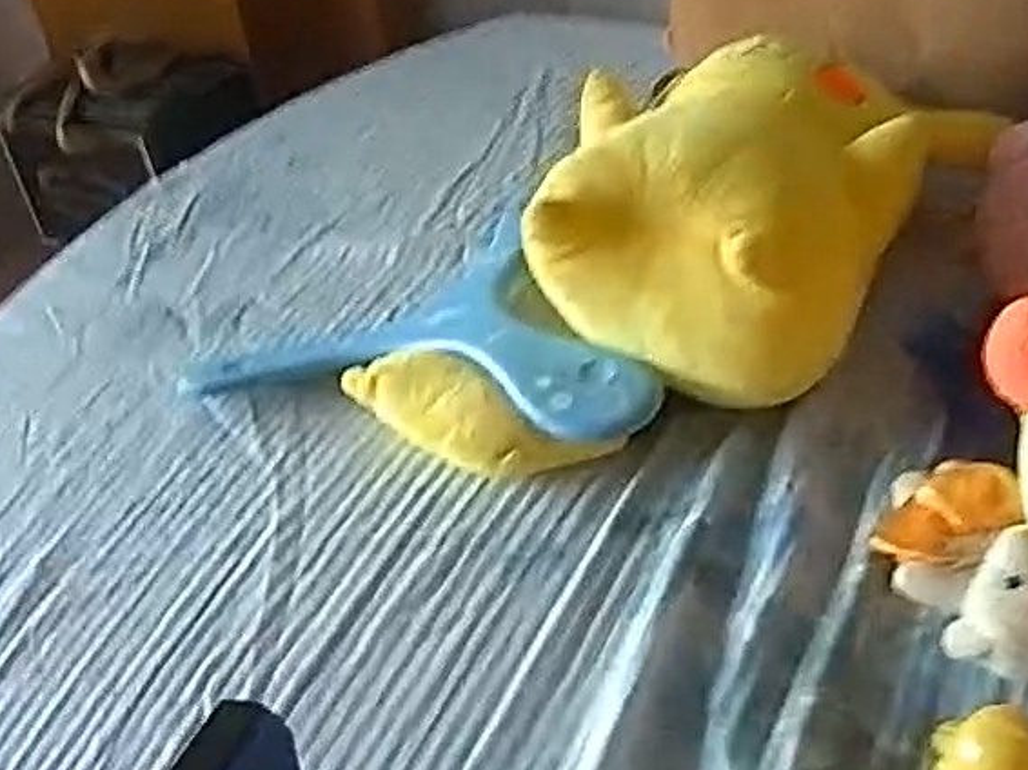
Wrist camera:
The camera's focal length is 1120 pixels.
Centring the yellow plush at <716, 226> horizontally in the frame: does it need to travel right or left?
Left
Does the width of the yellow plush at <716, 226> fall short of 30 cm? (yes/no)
Yes
